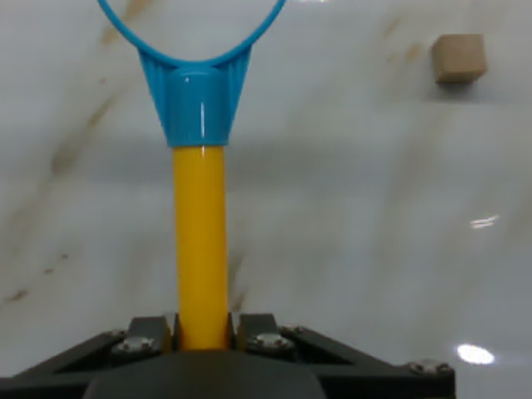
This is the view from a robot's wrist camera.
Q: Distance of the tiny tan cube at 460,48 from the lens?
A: I'd estimate 33.5 cm.
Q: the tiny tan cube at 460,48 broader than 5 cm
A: No.
